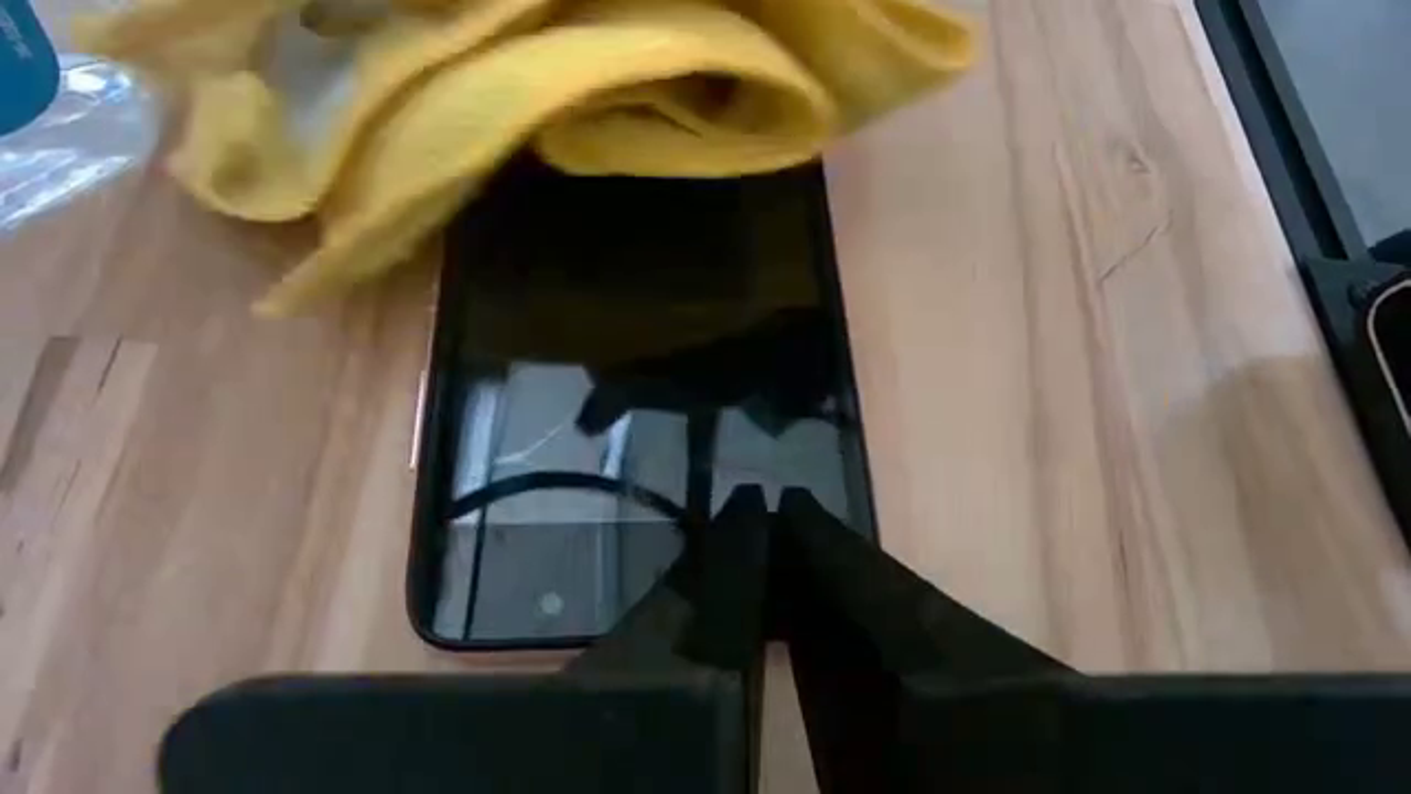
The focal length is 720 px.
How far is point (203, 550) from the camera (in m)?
0.094
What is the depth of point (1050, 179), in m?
0.136
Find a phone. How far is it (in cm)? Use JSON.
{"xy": [644, 384], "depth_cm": 10.8}
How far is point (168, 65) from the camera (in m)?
0.119
